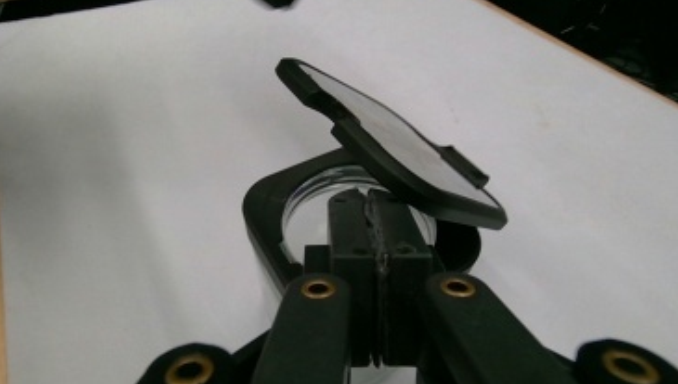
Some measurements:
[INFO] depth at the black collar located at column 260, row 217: 148mm
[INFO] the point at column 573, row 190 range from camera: 281mm
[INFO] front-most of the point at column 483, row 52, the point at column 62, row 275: the point at column 62, row 275
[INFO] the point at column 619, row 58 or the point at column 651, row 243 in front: the point at column 651, row 243
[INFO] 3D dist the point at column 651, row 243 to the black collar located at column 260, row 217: 247mm
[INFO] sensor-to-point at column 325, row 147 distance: 299mm
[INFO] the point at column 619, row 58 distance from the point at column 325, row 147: 1925mm
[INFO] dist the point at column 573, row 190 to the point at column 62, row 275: 323mm
